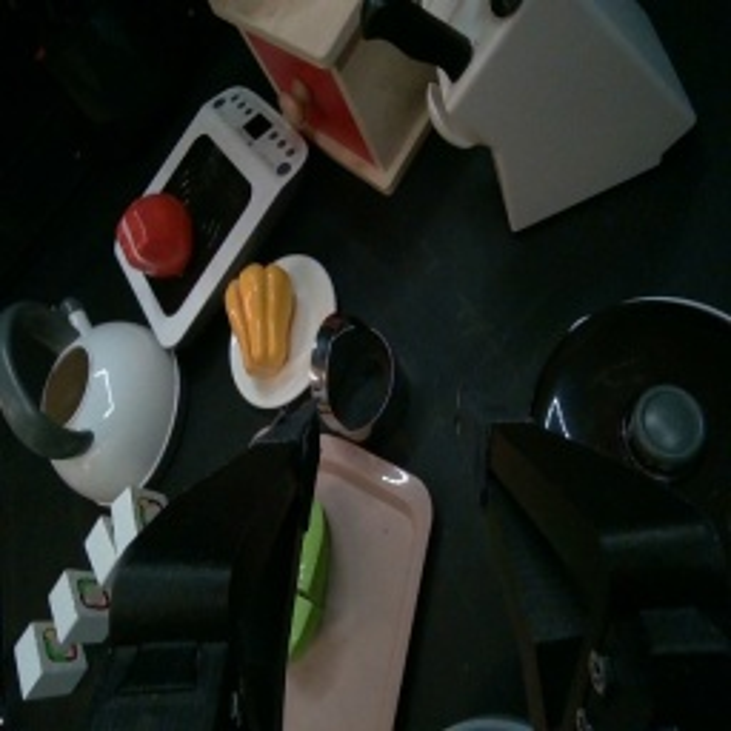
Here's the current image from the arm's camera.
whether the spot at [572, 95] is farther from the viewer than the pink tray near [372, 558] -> no
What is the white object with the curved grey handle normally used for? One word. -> Boiling
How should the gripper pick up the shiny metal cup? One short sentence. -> Grip it gently by its sides and keep it upright.
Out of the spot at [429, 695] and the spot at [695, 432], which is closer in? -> the spot at [695, 432]
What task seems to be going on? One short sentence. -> A gripper is being moved over toy food and kitchen items, perhaps to pick one up.
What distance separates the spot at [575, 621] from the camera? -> approx. 10.1 cm
